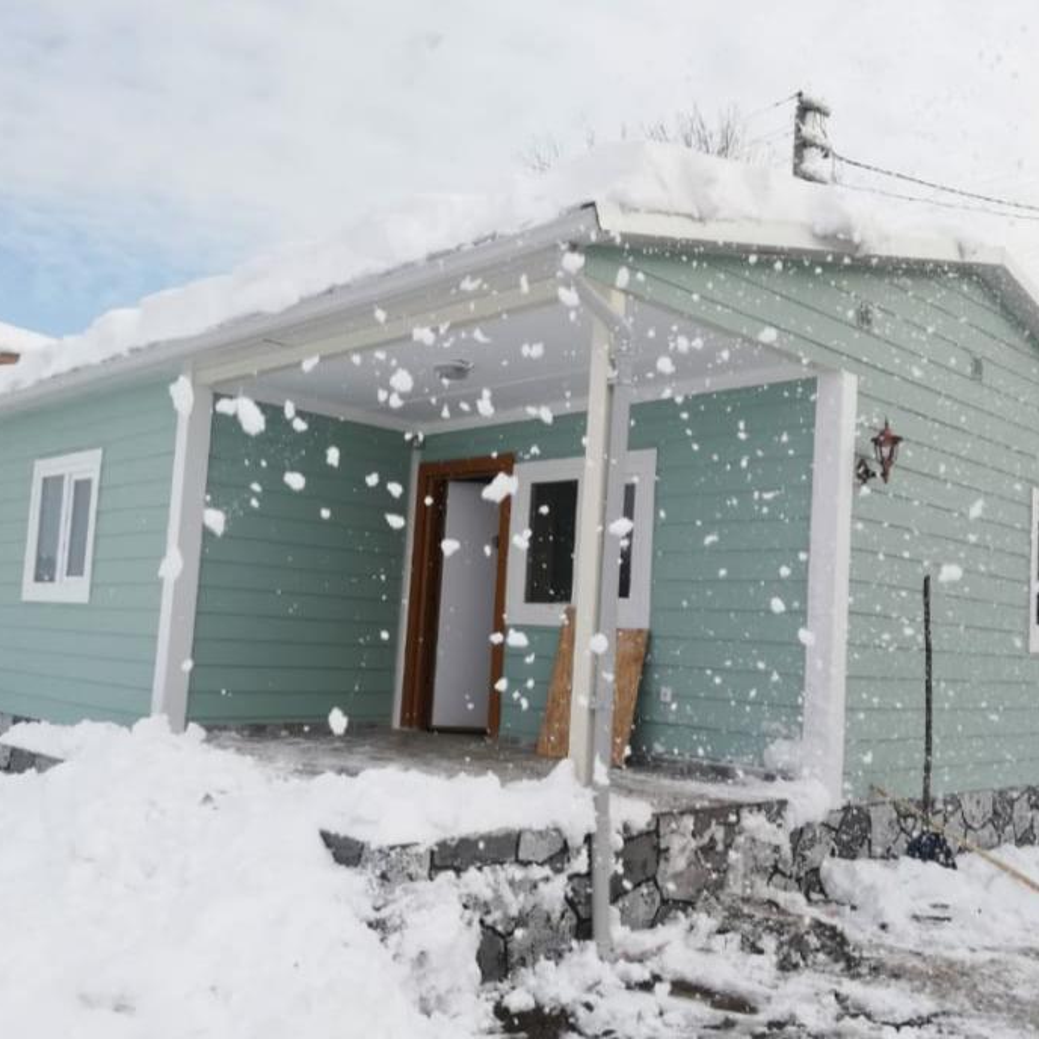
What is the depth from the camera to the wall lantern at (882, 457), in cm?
681.2
